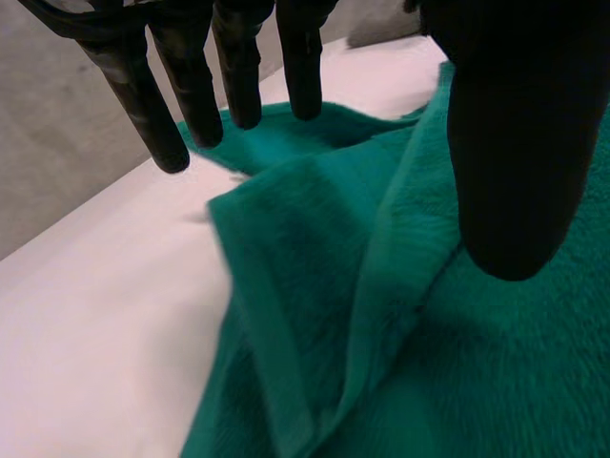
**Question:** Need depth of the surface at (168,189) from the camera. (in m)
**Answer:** 0.455 m

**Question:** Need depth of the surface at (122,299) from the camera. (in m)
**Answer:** 0.282 m

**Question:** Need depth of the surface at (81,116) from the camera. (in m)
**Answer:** 0.591 m

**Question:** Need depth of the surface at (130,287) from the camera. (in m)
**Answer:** 0.292 m

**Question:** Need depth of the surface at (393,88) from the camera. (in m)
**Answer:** 0.418 m

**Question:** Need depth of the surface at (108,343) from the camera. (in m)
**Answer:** 0.243 m

